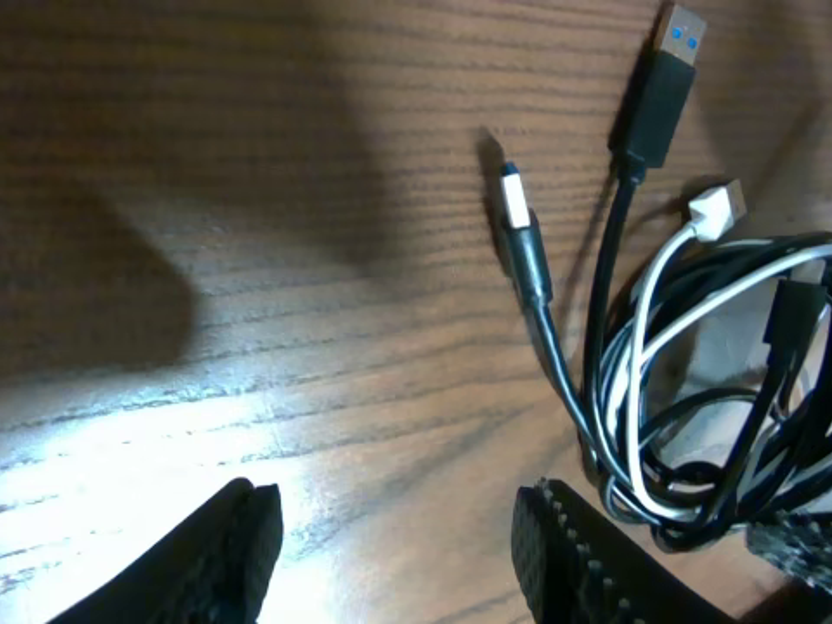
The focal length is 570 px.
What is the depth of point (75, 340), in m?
0.10
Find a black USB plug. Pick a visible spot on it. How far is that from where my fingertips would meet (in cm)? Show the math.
Where the fingertips would meet: at (393, 512), depth: about 9.5 cm
Black USB plug: at (656, 97), depth: about 14.9 cm
Ahead = object depth - fingertip depth = 14.9 - 9.5 = 5.4 cm
Right of the fingertips: about 7.0 cm
Down from the fingertips: about -9.1 cm
Distance = sqrt(ahead^2 + right^2 + down^2) = sqrt(5.4^2 + 7.0^2 + (-9.1)^2) = 12.7 cm
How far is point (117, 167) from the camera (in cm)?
9.6
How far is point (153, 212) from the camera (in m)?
0.10
